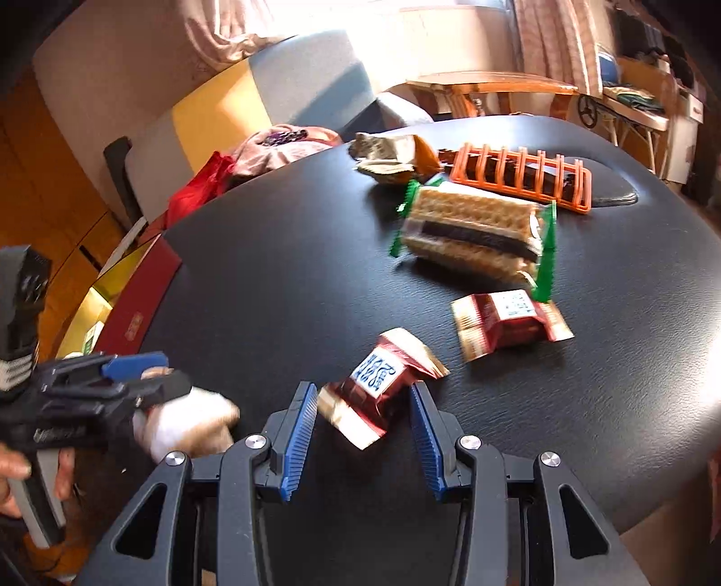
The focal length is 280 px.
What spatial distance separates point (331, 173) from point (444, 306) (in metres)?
0.275

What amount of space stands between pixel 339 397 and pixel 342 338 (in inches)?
2.00

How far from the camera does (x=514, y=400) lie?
11.6cm

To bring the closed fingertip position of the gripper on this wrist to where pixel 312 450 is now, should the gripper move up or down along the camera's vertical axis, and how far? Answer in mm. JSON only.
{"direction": "down", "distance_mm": 34}

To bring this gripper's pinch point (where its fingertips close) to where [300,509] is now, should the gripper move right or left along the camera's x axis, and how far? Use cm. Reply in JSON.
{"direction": "left", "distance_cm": 3.1}

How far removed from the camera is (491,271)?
0.485ft

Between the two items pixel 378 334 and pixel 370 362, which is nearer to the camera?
pixel 370 362

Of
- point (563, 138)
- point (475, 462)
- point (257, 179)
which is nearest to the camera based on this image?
point (475, 462)

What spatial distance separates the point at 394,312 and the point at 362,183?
0.198 meters

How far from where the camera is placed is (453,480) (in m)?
0.066

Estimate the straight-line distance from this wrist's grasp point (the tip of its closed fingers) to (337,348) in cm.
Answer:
4.4

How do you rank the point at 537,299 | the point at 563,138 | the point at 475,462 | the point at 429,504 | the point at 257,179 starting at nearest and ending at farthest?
1. the point at 475,462
2. the point at 429,504
3. the point at 537,299
4. the point at 563,138
5. the point at 257,179

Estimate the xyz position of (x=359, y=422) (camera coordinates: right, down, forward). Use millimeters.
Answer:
(0, 48, 118)

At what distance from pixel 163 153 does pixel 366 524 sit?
132.0cm

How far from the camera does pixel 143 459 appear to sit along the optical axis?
154 millimetres

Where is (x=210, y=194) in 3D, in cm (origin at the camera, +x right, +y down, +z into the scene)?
(-41.2, -33.2, 63.2)

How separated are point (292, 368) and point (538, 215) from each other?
6.97 inches

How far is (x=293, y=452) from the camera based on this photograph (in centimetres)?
7.9

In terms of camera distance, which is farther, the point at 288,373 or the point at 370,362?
the point at 288,373

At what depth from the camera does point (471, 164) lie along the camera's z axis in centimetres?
21.6

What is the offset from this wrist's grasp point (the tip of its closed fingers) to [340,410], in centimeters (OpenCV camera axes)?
(-1.0, 0.7, -0.7)

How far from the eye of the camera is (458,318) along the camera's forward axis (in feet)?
0.467

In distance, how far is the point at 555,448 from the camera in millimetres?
94

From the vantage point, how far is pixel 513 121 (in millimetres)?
336

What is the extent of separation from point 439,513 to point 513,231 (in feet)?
0.497

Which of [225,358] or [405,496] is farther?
[225,358]

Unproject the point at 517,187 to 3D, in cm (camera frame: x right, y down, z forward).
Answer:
(13.9, -11.3, 19.7)
